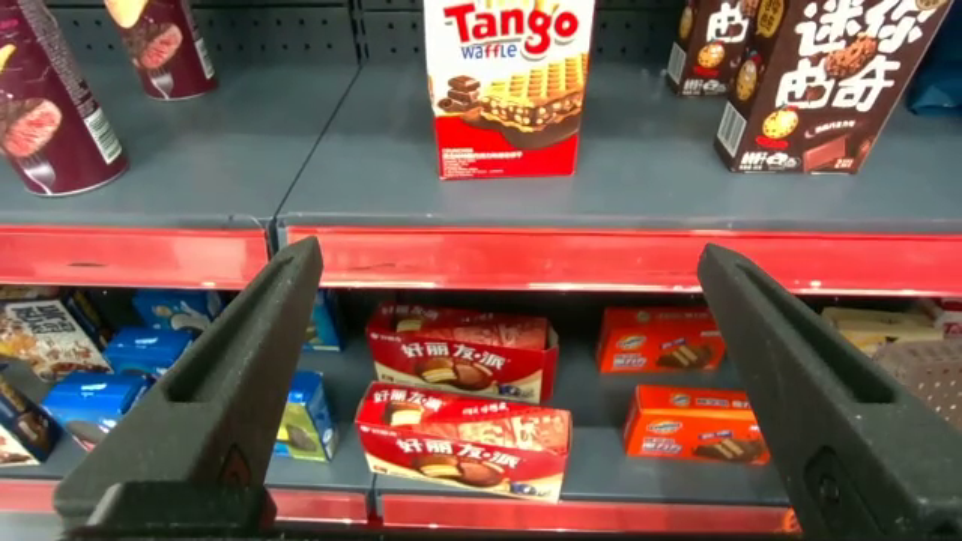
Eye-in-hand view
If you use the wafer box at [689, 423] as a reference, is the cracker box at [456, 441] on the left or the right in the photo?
Left
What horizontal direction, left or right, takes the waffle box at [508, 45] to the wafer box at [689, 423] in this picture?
Right
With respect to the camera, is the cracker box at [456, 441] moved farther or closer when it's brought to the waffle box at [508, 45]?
Closer
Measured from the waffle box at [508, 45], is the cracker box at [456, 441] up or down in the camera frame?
Down
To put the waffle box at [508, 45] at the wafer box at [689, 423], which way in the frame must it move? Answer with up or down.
Down
